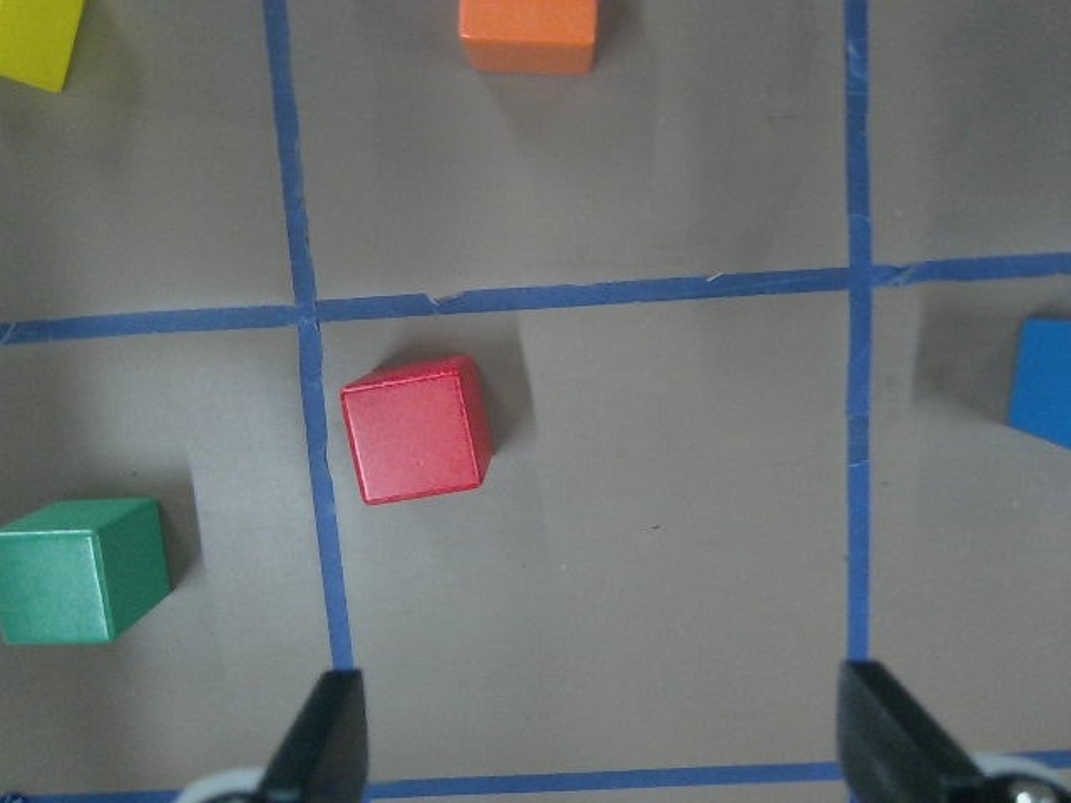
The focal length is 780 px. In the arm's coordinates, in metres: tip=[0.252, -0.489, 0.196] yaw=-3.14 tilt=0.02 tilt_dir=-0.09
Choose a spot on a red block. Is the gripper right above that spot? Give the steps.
Red block: pixel (419, 430)
Spot straight below the gripper: (576, 479)
Error right in the image ≈ -0.062 m
Error up in the image ≈ 0.031 m
Image right, in the arm's axes = (cos(yaw), sin(yaw)) = (cos(-3.14), sin(-3.14)) = (-1.000, -0.002)
Image up, in the arm's axes = (-sin(yaw), cos(yaw)) = (0.002, -1.000)
Move = error right × image right + error up × image up = -0.062 × (-1.000, -0.002) + 0.031 × (0.002, -1.000) = (0.062, -0.031) m
New position = tip + move = (0.252, -0.489) + (0.062, -0.031) = (0.314, -0.520) m
Distance to move = √(0.062² + (-0.031)²) = 0.069 m
Lined up (within 0.02 m)? 0.069 ≥ 0.02, so no
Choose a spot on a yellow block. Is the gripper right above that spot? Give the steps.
Yellow block: pixel (39, 29)
Spot straight below the gripper: (576, 479)
Error right in the image ≈ -0.210 m
Error up in the image ≈ 0.192 m
Image right, in the arm's axes = (cos(yaw), sin(yaw)) = (cos(-3.14), sin(-3.14)) = (-1.000, -0.002)
Image up, in the arm's axes = (-sin(yaw), cos(yaw)) = (0.002, -1.000)
Move = error right × image right + error up × image up = -0.210 × (-1.000, -0.002) + 0.192 × (0.002, -1.000) = (0.210, -0.192) m
New position = tip + move = (0.252, -0.489) + (0.210, -0.192) = (0.462, -0.681) m
Distance to move = √(0.210² + (-0.192)²) = 0.285 m
Lined up (within 0.02 m)? 0.285 ≥ 0.02, so no
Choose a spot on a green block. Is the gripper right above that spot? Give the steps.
Green block: pixel (84, 564)
Spot straight below the gripper: (576, 479)
Error right in the image ≈ -0.202 m
Error up in the image ≈ -0.023 m
Image right, in the arm's axes = (cos(yaw), sin(yaw)) = (cos(-3.14), sin(-3.14)) = (-1.000, -0.002)
Image up, in the arm's axes = (-sin(yaw), cos(yaw)) = (0.002, -1.000)
Move = error right × image right + error up × image up = -0.202 × (-1.000, -0.002) + (-0.023) × (0.002, -1.000) = (0.202, 0.023) m
New position = tip + move = (0.252, -0.489) + (0.202, 0.023) = (0.454, -0.466) m
Distance to move = √(0.202² + 0.023²) = 0.203 m
Lined up (within 0.02 m)? 0.203 ≥ 0.02, so no
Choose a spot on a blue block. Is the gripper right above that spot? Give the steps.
Blue block: pixel (1043, 377)
Spot straight below the gripper: (576, 479)
Error right in the image ≈ 0.196 m
Error up in the image ≈ 0.046 m
Image right, in the arm's axes = (cos(yaw), sin(yaw)) = (cos(-3.14), sin(-3.14)) = (-1.000, -0.002)
Image up, in the arm's axes = (-sin(yaw), cos(yaw)) = (0.002, -1.000)
Move = error right × image right + error up × image up = 0.196 × (-1.000, -0.002) + 0.046 × (0.002, -1.000) = (-0.196, -0.046) m
New position = tip + move = (0.252, -0.489) + (-0.196, -0.046) = (0.056, -0.535) m
Distance to move = √((-0.196)² + (-0.046)²) = 0.201 m
Lined up (within 0.02 m)? 0.201 ≥ 0.02, so no
